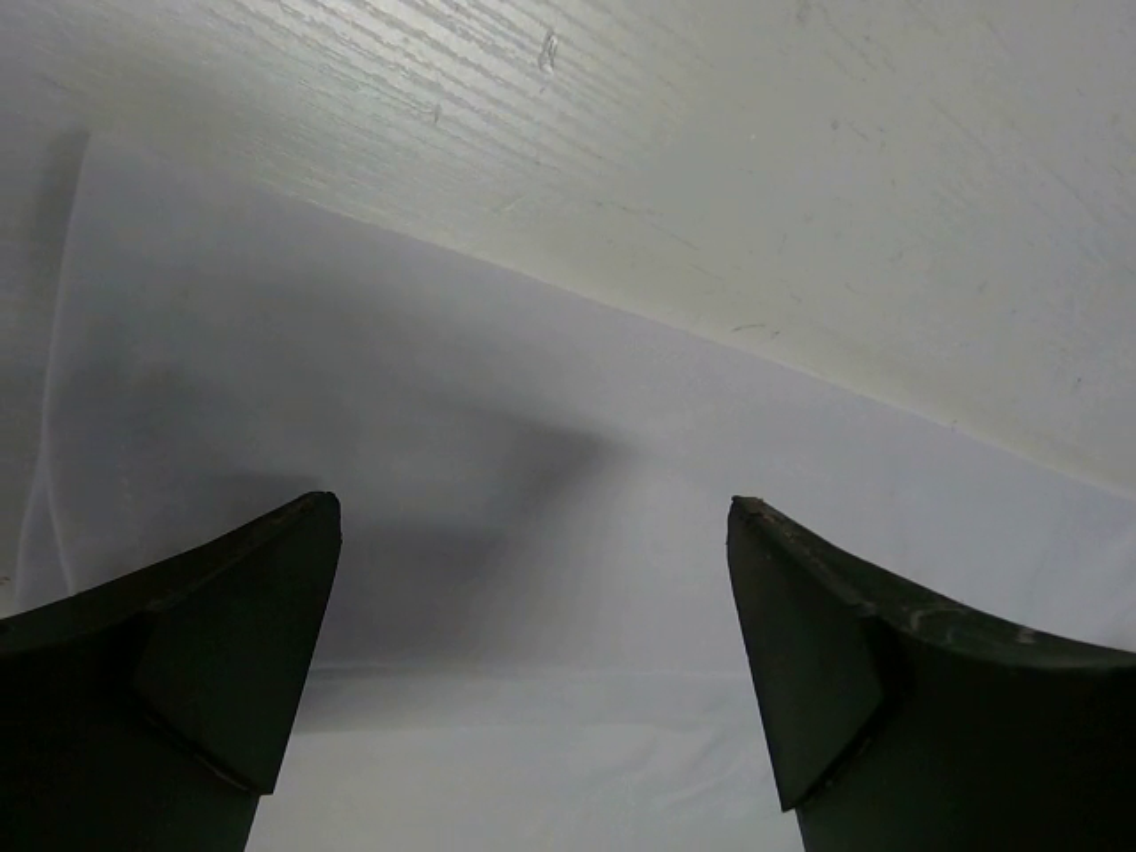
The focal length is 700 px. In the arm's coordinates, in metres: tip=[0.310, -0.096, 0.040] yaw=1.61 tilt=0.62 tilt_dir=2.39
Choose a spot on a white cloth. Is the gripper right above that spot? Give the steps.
White cloth: at (535, 451)
Where the gripper would land: (482, 455)
Offset right in the image ≈ 0.014 m
Offset up in the image ≈ -0.002 m
Image right, in the arm's axes = (cos(yaw), sin(yaw)) = (cos(1.61), sin(1.61)) = (-0.039, 0.999)
Image up, in the arm's axes = (-sin(yaw), cos(yaw)) = (-0.999, -0.039)
Move = offset right × image right + offset up × image up = 0.014 × (-0.039, 0.999) + (-0.002) × (-0.999, -0.039) = (0.001, 0.014) m
New position = tip + move = (0.310, -0.096) + (0.001, 0.014) = (0.311, -0.082) m
Distance to move = √(0.001² + 0.014²) = 0.014 m
Lined up (within 0.02 m)? 0.014 < 0.02, so yes
